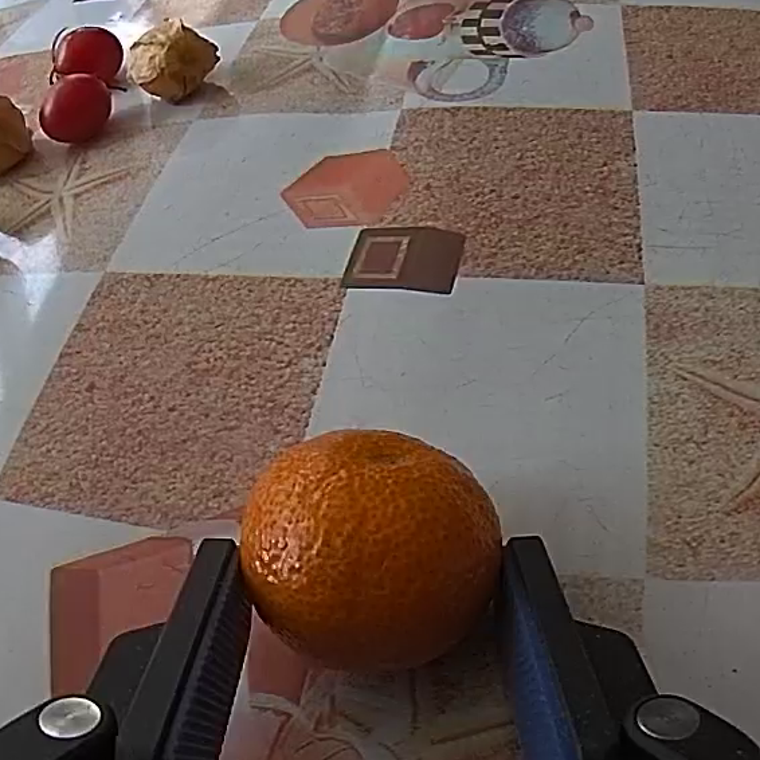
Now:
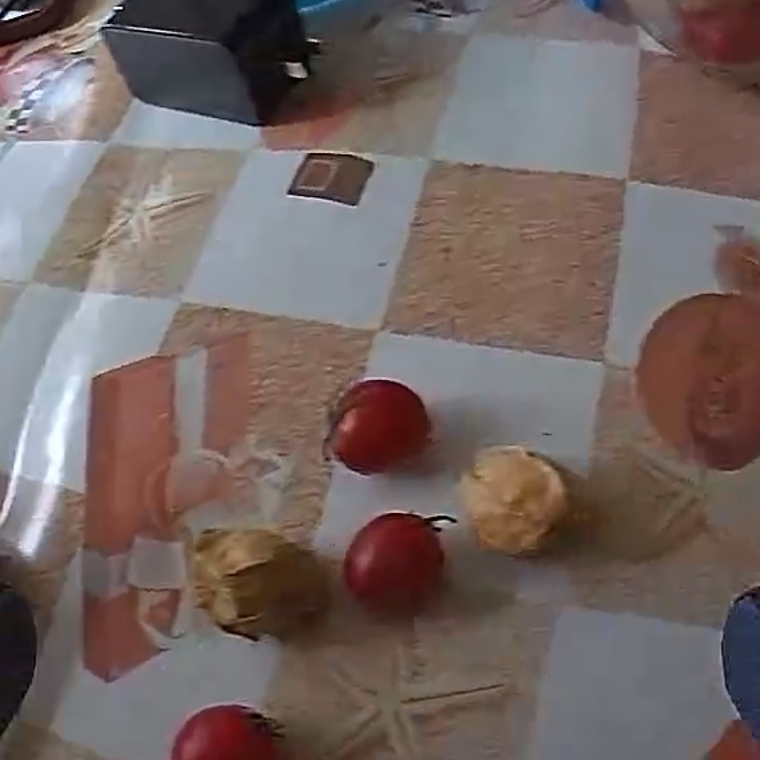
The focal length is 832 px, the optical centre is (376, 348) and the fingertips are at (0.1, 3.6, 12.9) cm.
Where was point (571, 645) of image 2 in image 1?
[196, 136]
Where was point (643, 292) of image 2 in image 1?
out of view
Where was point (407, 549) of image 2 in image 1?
[80, 85]
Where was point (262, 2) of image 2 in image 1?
out of view
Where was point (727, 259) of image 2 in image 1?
out of view
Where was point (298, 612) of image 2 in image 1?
[9, 161]
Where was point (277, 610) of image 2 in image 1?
out of view
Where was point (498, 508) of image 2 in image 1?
[156, 72]
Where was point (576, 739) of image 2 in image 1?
[189, 183]
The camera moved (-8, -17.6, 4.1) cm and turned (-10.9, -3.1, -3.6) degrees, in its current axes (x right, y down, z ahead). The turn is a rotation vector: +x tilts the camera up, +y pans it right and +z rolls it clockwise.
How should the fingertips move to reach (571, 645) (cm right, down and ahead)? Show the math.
Match in image 1: (196, 136)
Lens distortion: noticeable, but triangulation still works here
With the camera's turn undone = (196, 136) rotated by (10.9, 3.1, 3.6) degrees = (251, -51)
Disparity in y = -51 − 645 = -696 px
Pixels from centre = -51 − 348 = -399 px
Depth = (focal length × move down − pixels from centre × move ahead) ÷ disparity = (832 × (-17.6) − (-399) × 4.1) ÷ (-696) = (-14643.2 − (-1635.9)) ÷ (-696) = -13007.3 ÷ (-696) = 18.7 cm
Right of the camera ≈ 4.7 cm
Down from the camera ≈ 7.1 cm
From the fingertips = (right, down, depth) − fingertips = (4.7, 7.1, 18.7) − (0.1, 3.6, 12.9) = (4.6, 3.5, 5.8) cm
Between the fingers? no
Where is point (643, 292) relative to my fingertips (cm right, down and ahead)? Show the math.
Match in image 1: out of view, so can't triangulate
Depth ≈ 22.6 cm
Right of the camera ≈ 7.6 cm
Down from the camera ≈ -1.6 cm
From the fingertips = (right, down, depth) − fingertips = (7.6, -1.6, 22.6) − (0.1, 3.6, 12.9) = (7.5, -5.2, 9.7) cm
Between the fingers? no
